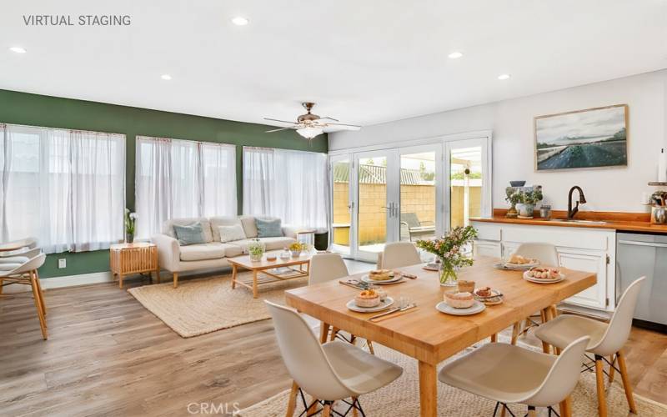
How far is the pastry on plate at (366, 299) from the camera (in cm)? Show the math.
Endpoints: (354, 298), (380, 298)
Physical size: about 12.1 cm
Apparent size = 380 - 354 = 26 px
Focal length: about 390 px
Depth = focal length * physical size / apparent size = 390 * 12.1 / 26 = 181.5 cm
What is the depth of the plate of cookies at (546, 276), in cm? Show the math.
Endpoints: (523, 275), (564, 276)
Physical size: about 24.7 cm
Apparent size = sqrt((564 - 523)^2 + (276 - 275)^2) = 41 px
Depth = focal length * physical size / apparent size = 390 * 24.7 / 41 = 235.0 cm
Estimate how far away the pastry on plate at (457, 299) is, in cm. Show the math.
Endpoints: (443, 299), (474, 299)
Physical size: about 14.0 cm
Apparent size = 474 - 443 = 31 px
Depth = focal length * physical size / apparent size = 390 * 14.0 / 31 = 176.1 cm
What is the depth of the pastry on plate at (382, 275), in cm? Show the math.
Endpoints: (368, 276), (393, 274)
Physical size: about 15.7 cm
Apparent size = sqrt((393 - 368)^2 + (276 - 274)^2) = 25 px
Depth = focal length * physical size / apparent size = 390 * 15.7 / 25 = 244.9 cm
